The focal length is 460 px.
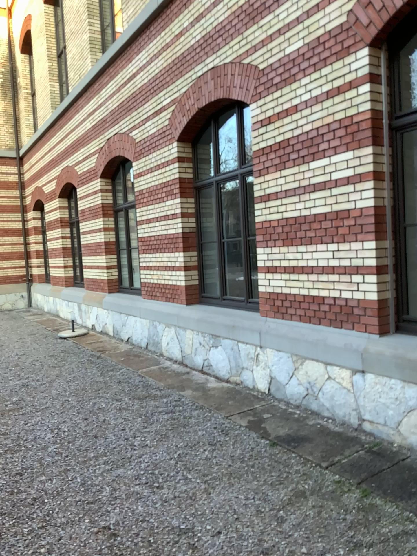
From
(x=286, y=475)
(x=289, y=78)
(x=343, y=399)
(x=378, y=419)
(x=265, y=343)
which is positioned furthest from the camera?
(x=265, y=343)

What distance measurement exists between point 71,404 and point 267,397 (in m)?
2.13

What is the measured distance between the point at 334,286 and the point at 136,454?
2.24 meters

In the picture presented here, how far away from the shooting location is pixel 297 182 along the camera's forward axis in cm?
444

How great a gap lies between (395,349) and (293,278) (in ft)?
4.33

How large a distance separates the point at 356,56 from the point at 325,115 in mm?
518

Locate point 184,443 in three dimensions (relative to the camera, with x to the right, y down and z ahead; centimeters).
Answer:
(-19, 144, 384)

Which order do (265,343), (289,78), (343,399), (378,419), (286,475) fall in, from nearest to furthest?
(286,475), (378,419), (343,399), (289,78), (265,343)

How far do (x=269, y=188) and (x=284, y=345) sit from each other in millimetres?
1638

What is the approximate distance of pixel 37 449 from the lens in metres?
3.93

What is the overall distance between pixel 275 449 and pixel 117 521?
140cm

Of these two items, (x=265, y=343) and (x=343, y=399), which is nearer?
(x=343, y=399)

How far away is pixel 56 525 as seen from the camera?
111 inches

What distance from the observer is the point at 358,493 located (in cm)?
298

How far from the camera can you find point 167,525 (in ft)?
8.89

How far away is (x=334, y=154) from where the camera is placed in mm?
4043

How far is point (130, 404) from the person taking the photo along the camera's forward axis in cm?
489

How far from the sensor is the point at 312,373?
14.3ft

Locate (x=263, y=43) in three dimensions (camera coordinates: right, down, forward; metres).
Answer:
(0.56, -2.33, 4.65)

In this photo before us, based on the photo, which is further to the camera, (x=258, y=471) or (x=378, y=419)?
(x=378, y=419)

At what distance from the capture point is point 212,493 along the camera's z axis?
304cm

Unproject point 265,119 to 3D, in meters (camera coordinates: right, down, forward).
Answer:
(0.60, -1.59, 4.77)

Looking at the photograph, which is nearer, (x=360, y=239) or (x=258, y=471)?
(x=258, y=471)
